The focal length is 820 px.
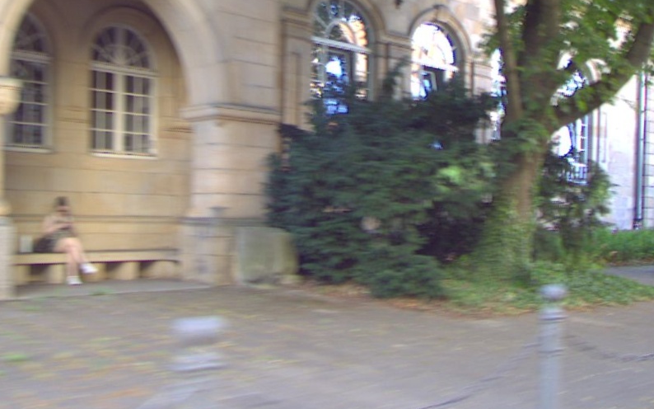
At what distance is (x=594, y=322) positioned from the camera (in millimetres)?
10843

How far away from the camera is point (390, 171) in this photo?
1117cm

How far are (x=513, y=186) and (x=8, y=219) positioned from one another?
745cm

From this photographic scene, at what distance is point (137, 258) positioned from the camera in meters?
14.1

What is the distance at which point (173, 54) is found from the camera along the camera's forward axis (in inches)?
578

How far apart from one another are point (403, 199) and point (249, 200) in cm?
286

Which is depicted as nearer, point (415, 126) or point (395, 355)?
point (395, 355)

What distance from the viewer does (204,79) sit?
13.0 m

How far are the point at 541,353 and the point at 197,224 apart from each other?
21.2 ft

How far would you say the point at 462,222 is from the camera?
14228 millimetres

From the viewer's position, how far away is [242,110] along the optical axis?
1305 cm

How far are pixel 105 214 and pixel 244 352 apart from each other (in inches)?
277

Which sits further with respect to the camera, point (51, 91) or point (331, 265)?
point (51, 91)

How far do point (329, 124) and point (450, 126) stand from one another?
6.56 ft

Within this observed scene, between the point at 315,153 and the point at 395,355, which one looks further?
the point at 315,153

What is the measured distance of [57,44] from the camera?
1312 cm

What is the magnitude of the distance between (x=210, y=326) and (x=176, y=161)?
6.61m

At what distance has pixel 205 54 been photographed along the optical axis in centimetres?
1283

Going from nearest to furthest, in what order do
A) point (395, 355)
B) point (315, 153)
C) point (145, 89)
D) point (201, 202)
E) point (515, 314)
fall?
point (395, 355)
point (515, 314)
point (315, 153)
point (201, 202)
point (145, 89)

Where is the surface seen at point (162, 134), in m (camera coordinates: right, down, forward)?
(-3.01, -1.21, 14.68)

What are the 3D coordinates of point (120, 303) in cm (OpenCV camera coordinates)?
(-260, 119, 1001)

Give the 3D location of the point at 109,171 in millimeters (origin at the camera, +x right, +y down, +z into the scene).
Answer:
(-3764, -556, 13819)

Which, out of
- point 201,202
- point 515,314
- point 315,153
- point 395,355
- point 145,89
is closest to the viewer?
point 395,355
